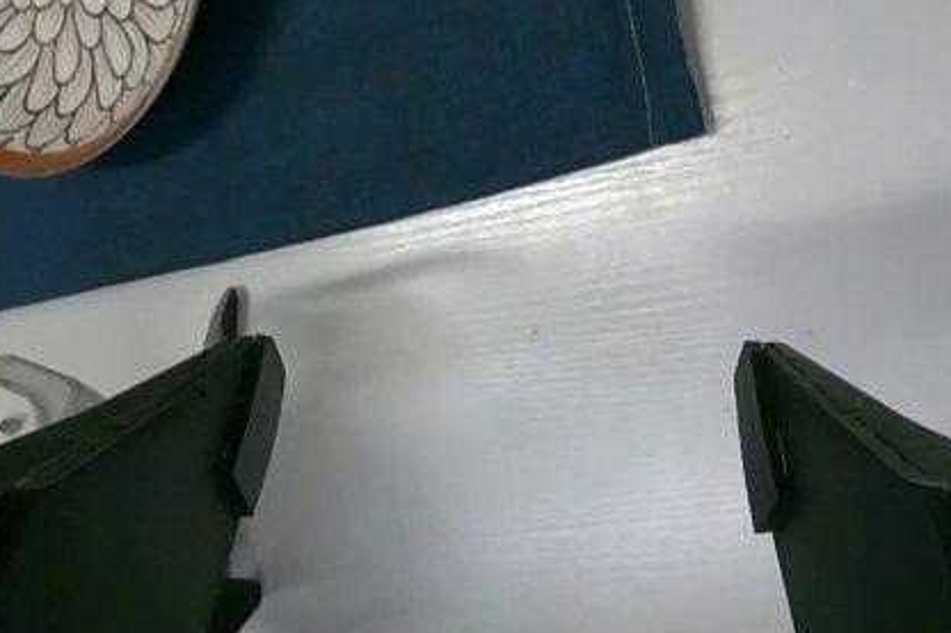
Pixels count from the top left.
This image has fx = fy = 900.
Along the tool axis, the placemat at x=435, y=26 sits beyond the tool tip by 19.9 cm.
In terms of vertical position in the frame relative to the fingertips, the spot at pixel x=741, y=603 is further down.
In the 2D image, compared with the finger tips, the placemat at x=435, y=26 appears higher.
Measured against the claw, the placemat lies left.
